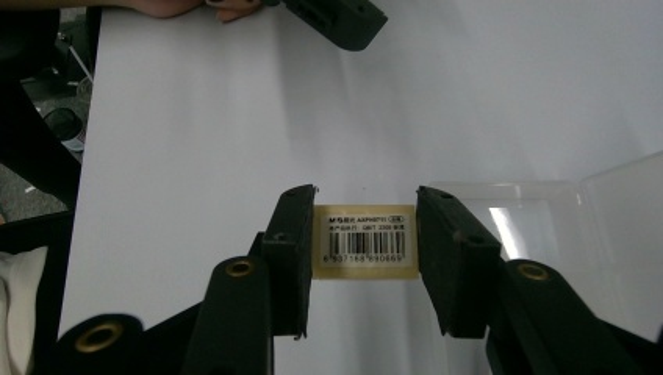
Is the spot at (326, 321) nearer to the camera than the spot at (454, 299), or the other way round? Answer: The spot at (454, 299).
If you measured from the camera, would the spot at (118, 186) or the spot at (483, 269) be closer? Answer: The spot at (483, 269).
Which of the spot at (44, 96) and the spot at (482, 219) is the camera farther from? Answer: The spot at (44, 96).
What's the depth of the spot at (498, 313) in this frame? Answer: About 7.0 centimetres.
Let me check the distance from the spot at (44, 96) to the spot at (454, 299). Answer: About 135.5 centimetres.
Could you tell me how far apart the spot at (482, 219) and the spot at (326, 321) really are? Answer: About 9.6 centimetres.
